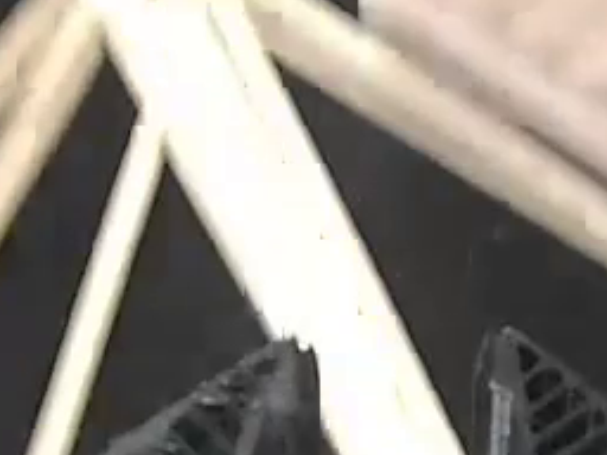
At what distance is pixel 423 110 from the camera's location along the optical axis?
0.849 ft

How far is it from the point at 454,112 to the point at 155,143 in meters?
0.07

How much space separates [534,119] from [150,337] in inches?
4.16

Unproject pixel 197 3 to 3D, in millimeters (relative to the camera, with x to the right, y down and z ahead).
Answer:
(-25, -54, 262)

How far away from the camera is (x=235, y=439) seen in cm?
11.3

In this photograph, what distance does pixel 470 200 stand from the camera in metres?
0.26

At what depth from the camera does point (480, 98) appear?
0.26m

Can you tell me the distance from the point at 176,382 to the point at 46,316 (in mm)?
34

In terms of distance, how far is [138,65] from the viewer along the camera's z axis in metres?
0.26

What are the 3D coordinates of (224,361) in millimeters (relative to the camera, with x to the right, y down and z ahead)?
(-19, 32, 256)

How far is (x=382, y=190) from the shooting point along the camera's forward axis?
0.26 meters

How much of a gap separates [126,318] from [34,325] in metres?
0.02

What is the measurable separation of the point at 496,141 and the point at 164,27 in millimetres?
85

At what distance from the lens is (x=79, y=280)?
0.26 meters

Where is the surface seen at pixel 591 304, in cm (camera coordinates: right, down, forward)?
(6.9, 1.9, 25.5)

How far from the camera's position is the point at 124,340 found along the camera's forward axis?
25.7cm

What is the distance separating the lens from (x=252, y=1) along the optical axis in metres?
0.26
